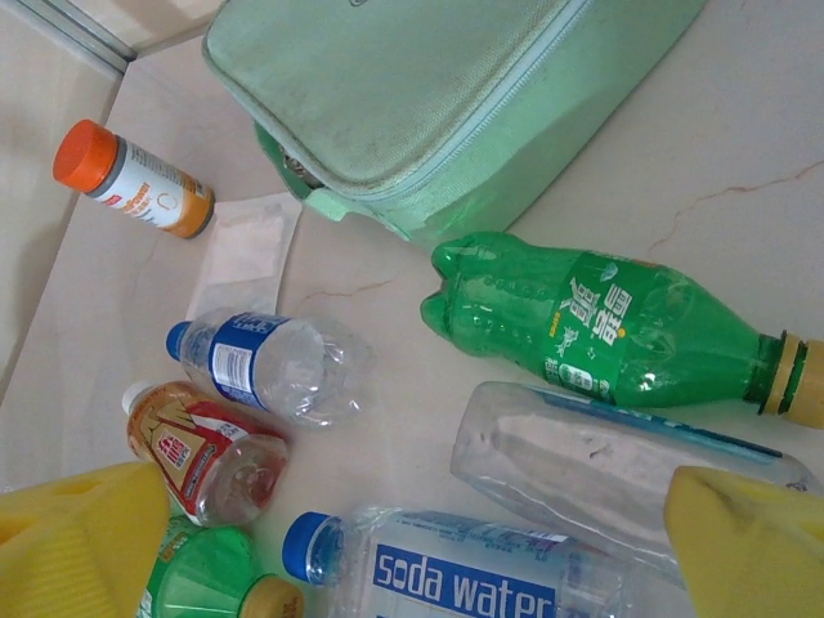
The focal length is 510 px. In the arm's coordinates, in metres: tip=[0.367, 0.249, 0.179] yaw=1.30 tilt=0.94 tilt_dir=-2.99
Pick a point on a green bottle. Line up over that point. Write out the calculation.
Green bottle: pixel (622, 331)
Where the gripper would land: (564, 495)
Error right in the picture ≈ 0.029 m
Error up in the picture ≈ 0.056 m
Picture right, in the arm's axes = (cos(yaw), sin(yaw)) = (cos(1.30), sin(1.30)) = (0.267, 0.964)
Picture up, in the arm's axes = (-sin(yaw), cos(yaw)) = (-0.964, 0.267)
Move = error right * picture right + error up * picture up = 0.029 * (0.267, 0.964) + 0.056 * (-0.964, 0.267) = (-0.046, 0.043) m
New position = tip + move = (0.367, 0.249) + (-0.046, 0.043) = (0.321, 0.292) m
Distance to move = sqrt((-0.046)^2 + 0.043^2) = 0.063 m
Already lined up (within 0.02 m)? 0.063 >= 0.02, so no
